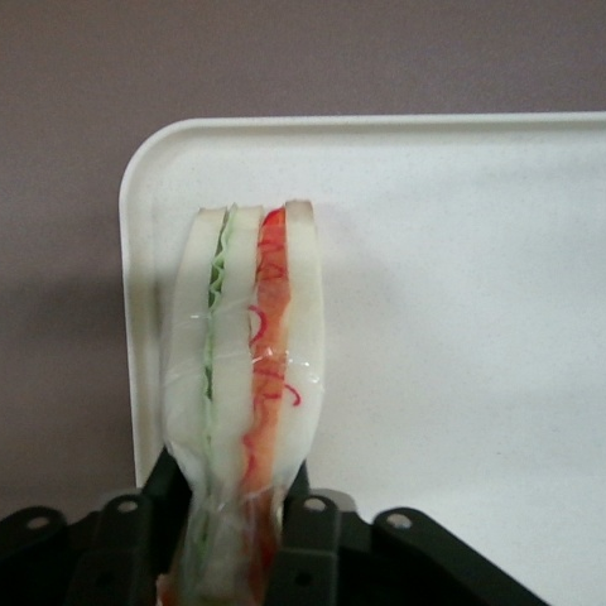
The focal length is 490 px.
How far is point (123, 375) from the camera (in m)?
0.22
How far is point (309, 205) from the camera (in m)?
0.20
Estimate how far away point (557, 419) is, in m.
0.21
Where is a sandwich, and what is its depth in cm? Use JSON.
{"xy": [244, 366], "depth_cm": 13.7}
